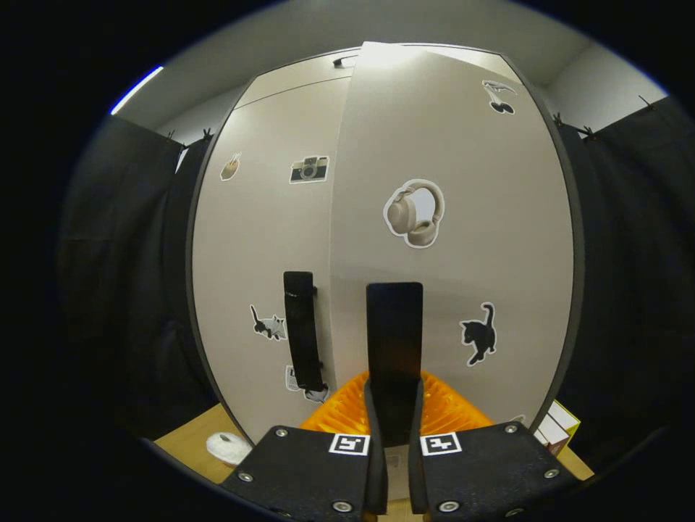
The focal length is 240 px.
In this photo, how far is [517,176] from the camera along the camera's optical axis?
16.0cm

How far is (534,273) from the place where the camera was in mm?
155

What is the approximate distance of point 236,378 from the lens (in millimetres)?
231

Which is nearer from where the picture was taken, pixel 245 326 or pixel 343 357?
pixel 343 357

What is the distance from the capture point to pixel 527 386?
0.475 ft

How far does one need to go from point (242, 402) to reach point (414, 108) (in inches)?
17.15

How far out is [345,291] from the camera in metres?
0.17

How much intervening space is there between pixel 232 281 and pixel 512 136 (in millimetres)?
341

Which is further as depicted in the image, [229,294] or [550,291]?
[229,294]

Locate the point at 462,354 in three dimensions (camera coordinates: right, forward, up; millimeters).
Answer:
(91, 160, -89)

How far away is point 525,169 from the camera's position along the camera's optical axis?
0.16 metres

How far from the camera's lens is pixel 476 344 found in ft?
0.52

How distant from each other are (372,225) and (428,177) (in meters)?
0.07

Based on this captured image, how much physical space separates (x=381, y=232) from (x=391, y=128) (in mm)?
113

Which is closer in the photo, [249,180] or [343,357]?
[343,357]

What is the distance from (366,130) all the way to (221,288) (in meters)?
0.23

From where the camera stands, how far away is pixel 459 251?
0.16 m

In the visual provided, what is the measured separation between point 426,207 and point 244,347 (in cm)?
24.3

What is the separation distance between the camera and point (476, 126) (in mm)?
167

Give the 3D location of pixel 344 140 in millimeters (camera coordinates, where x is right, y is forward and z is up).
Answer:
(-7, 179, 120)

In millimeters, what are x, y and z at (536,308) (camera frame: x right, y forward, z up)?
(167, 153, -49)
